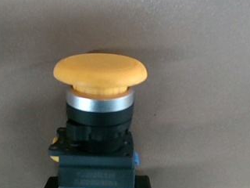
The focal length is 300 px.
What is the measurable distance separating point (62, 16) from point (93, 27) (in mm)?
15

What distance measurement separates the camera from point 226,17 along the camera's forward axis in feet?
0.473

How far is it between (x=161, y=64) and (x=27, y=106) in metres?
0.069

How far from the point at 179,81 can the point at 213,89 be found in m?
0.018

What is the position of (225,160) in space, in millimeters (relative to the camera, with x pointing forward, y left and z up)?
(165, -54, -35)

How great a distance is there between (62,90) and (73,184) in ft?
0.146

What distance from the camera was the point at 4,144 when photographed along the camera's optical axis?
152 millimetres

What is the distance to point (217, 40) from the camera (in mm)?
147

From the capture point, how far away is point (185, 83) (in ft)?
0.496

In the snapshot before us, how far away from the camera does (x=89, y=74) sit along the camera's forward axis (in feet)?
0.404

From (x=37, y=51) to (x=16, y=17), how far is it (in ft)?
0.060

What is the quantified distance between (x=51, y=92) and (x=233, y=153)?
10.0cm

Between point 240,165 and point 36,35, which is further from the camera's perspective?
point 240,165

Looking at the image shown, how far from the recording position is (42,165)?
0.516 feet

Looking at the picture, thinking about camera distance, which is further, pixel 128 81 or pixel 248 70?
pixel 248 70

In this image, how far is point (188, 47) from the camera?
147 mm

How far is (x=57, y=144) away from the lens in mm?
134

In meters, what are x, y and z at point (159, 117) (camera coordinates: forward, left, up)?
(0.155, -0.017, -0.012)

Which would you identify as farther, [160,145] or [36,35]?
[160,145]

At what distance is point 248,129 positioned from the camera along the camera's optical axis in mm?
161

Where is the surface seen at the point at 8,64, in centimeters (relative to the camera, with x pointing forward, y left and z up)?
(14.2, 5.5, 1.4)
